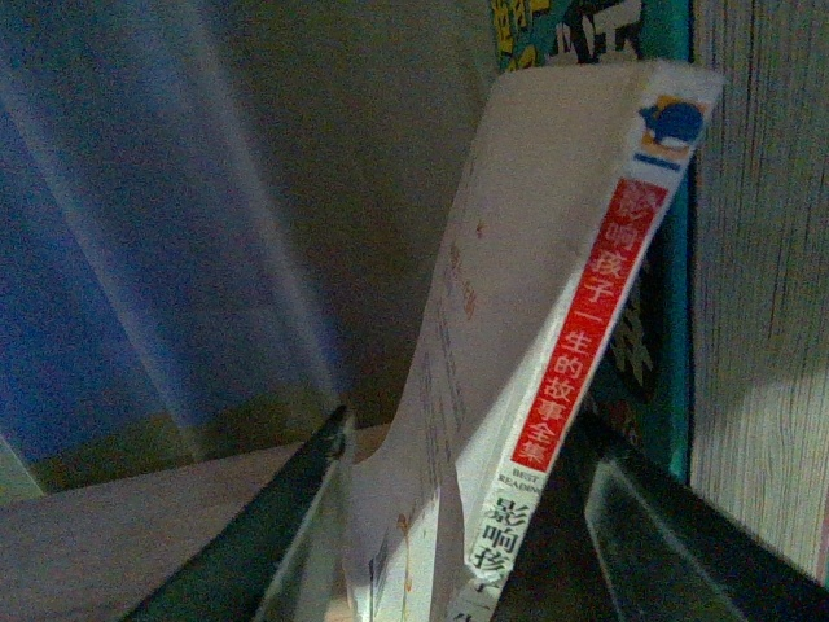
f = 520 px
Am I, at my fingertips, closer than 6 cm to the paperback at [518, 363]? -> Yep.
